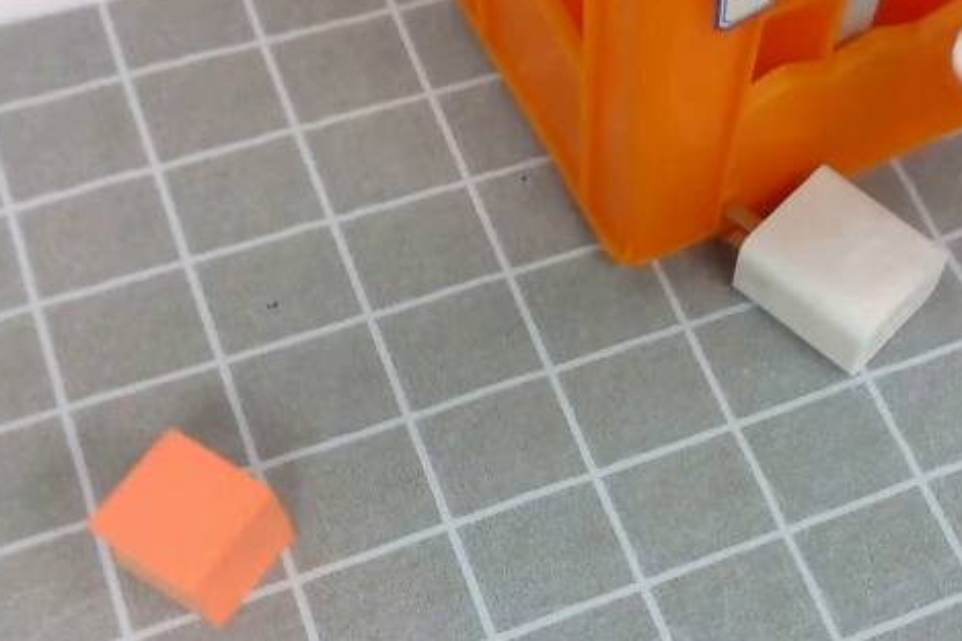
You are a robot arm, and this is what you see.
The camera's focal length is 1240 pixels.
For the orange cube at 196,526, the width is 1.9 inches.
From the lens, the orange cube at 196,526 is about 13.6 inches away.
